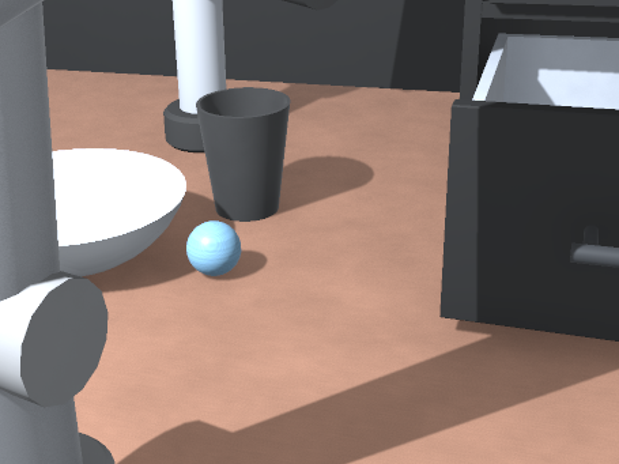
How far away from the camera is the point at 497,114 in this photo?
22.61 inches

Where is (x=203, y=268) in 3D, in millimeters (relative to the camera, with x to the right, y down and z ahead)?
(-76, 26, 703)

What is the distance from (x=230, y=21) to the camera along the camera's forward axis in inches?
51.90

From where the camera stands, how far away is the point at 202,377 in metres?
0.604

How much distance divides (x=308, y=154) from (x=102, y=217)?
223 mm

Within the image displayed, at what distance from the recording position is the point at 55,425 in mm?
441

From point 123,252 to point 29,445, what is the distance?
0.855 feet

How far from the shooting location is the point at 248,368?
614 mm

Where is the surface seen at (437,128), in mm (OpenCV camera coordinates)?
(124, -101, 987)

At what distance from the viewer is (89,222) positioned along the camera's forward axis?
31.18 inches

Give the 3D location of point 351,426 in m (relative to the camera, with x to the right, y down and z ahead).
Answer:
(0.023, 0.109, 0.562)

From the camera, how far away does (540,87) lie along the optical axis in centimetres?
81.7

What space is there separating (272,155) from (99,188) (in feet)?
0.489

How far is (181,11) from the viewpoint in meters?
0.895

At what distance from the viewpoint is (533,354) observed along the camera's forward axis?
628 millimetres
